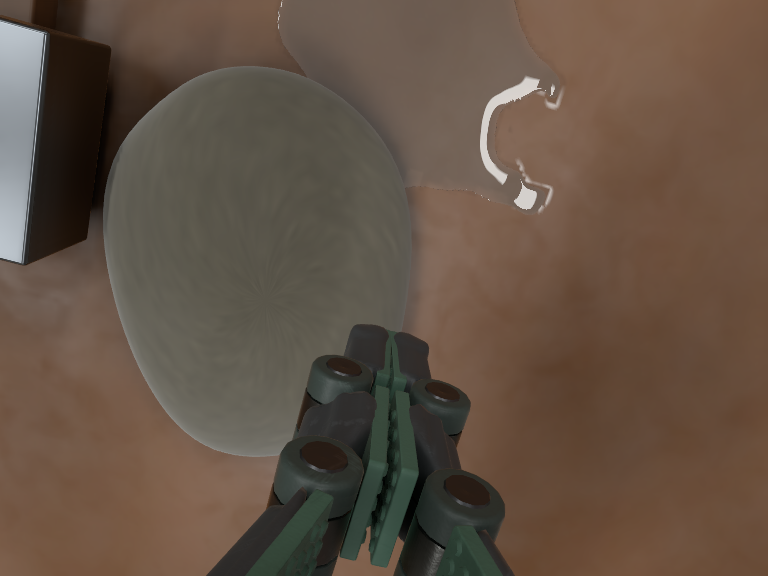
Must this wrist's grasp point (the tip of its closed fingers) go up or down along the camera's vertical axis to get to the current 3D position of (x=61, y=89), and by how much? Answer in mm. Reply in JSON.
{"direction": "up", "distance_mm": 114}

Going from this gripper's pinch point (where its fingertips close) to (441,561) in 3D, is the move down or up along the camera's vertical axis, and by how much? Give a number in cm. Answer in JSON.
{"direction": "down", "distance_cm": 1.9}

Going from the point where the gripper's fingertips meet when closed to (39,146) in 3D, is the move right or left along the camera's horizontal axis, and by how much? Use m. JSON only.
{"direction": "left", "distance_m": 0.143}

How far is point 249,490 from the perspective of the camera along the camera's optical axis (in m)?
0.378

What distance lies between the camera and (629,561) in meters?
0.394

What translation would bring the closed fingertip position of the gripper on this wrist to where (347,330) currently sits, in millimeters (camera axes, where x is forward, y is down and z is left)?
(136, -7, 18)

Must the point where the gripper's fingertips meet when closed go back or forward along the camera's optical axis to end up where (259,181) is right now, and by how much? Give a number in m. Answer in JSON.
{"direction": "forward", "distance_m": 0.099}

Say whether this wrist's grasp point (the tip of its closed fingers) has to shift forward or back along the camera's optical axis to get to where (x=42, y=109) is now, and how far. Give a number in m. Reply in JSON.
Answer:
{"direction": "forward", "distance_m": 0.070}

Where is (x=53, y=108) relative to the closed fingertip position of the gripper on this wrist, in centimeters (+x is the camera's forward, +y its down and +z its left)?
(7.7, -10.6, 13.9)

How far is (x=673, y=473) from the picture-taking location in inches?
14.72

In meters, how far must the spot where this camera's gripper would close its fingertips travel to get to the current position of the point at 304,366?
0.141

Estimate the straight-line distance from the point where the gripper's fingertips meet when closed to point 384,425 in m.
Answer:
0.043

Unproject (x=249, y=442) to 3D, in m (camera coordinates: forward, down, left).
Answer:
(0.329, 0.087, 0.076)

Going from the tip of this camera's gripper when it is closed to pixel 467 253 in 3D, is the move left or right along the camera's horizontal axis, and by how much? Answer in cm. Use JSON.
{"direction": "right", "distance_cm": 4.9}

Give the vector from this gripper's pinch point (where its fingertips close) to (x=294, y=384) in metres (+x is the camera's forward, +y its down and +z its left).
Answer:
(0.138, 0.021, 0.046)

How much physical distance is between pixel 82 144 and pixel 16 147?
0.128 feet

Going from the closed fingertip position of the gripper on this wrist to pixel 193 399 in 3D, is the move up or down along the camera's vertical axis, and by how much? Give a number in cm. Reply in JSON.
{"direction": "down", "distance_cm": 3.0}

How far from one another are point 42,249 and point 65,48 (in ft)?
0.292

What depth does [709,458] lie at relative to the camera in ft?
1.216

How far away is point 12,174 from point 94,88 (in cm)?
5.9
